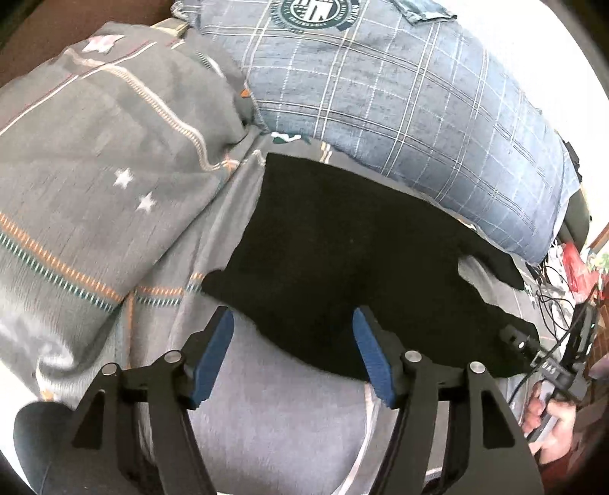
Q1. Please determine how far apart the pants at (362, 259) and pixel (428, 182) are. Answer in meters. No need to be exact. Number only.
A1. 0.35

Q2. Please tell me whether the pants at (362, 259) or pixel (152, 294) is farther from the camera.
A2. pants at (362, 259)

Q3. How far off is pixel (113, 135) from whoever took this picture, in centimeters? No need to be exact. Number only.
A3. 14

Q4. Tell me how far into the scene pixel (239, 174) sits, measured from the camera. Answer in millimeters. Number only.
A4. 263

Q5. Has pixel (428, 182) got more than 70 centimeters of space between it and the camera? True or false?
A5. False.

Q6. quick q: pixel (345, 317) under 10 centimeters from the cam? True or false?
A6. False.

